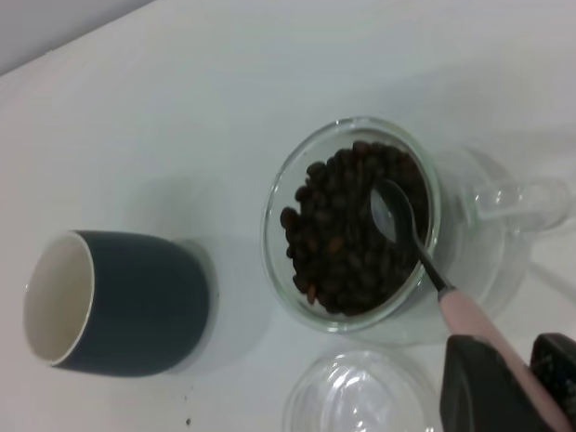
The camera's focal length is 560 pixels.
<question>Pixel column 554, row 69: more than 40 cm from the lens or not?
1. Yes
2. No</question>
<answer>2. No</answer>
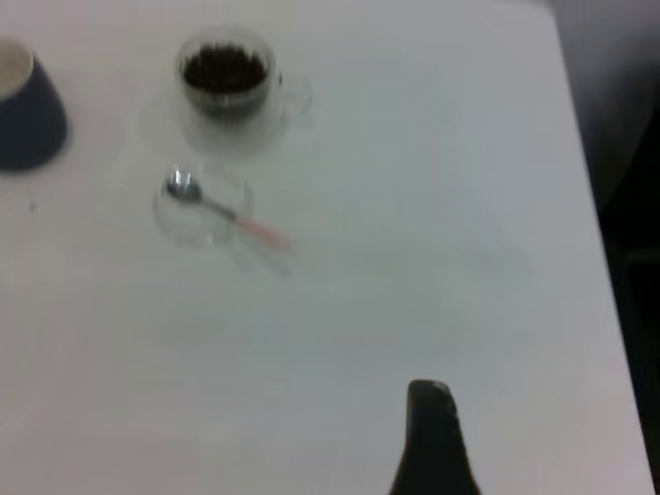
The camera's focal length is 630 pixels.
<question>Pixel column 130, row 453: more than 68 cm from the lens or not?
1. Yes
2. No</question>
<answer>2. No</answer>
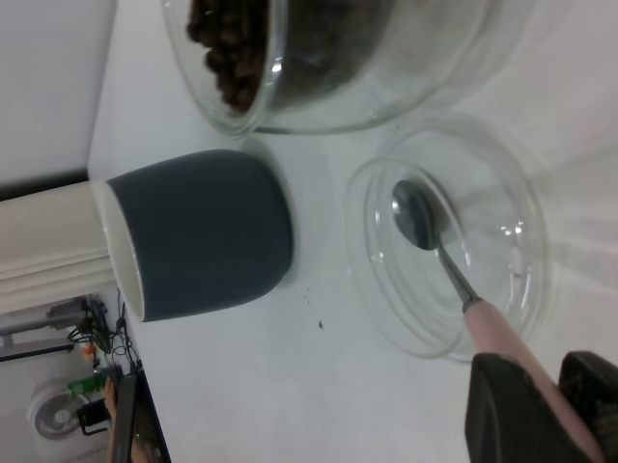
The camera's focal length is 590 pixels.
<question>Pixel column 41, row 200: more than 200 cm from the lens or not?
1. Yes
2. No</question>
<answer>2. No</answer>
